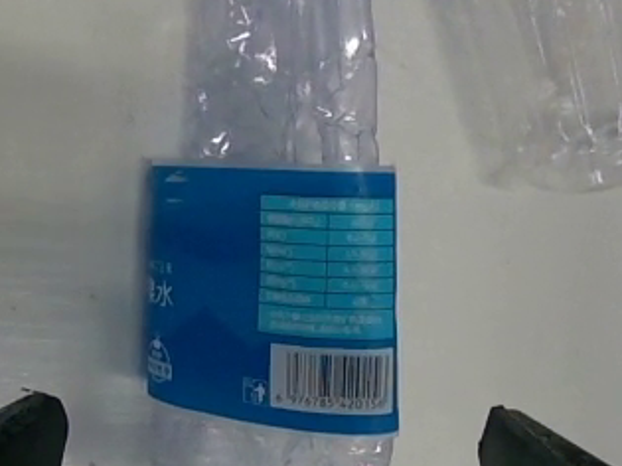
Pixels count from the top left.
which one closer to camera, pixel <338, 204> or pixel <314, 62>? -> Pixel <338, 204>.
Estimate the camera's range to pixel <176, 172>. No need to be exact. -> 202 millimeters.
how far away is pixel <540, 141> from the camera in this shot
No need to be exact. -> 320 millimeters.
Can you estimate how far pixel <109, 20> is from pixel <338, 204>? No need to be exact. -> 76 millimeters.
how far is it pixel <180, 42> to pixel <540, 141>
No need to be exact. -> 165 millimeters.
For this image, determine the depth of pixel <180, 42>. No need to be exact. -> 216 millimeters.
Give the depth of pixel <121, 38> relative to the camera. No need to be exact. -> 204 millimeters.
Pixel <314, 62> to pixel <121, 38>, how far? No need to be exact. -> 54 millimeters.
